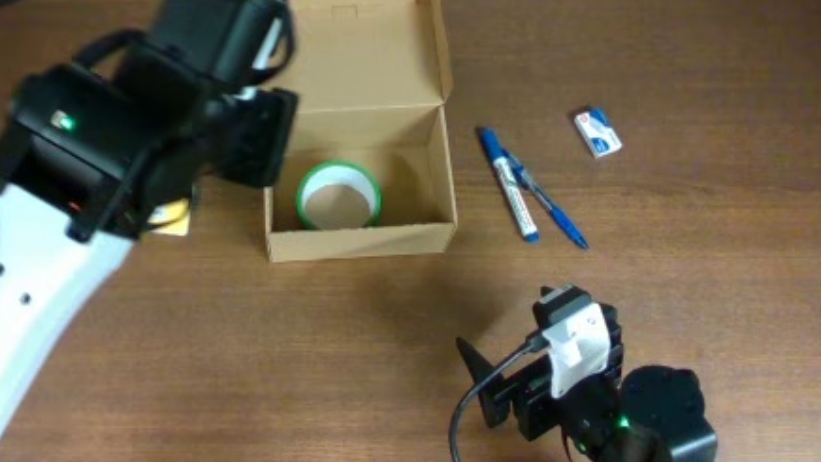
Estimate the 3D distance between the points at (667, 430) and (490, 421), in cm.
17.4
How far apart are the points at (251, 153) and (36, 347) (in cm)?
21.0
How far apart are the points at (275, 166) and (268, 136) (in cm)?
3.0
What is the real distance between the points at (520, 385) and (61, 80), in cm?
46.9
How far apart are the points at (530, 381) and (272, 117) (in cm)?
32.3
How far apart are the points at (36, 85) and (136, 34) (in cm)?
6.7
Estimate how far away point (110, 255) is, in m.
0.41
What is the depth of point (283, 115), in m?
0.57
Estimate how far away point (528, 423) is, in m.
0.71
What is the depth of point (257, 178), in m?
0.57
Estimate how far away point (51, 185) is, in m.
0.39
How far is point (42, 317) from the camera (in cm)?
39.6
